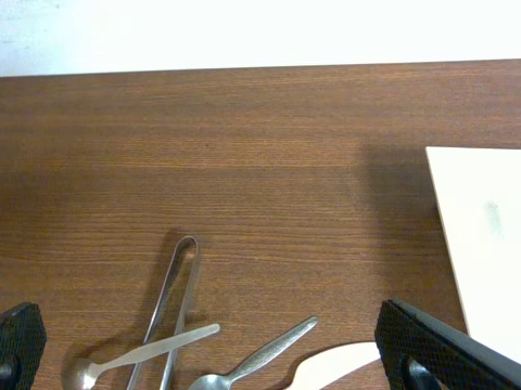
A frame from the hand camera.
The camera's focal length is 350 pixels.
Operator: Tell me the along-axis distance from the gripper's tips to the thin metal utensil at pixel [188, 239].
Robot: 21.7cm
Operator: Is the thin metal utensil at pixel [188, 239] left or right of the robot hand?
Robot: Left
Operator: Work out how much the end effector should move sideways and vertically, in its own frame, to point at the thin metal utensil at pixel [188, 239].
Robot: 2.4cm to the left; 11.6cm down
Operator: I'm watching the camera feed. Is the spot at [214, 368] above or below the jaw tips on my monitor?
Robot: Below
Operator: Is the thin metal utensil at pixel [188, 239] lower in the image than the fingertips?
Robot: No
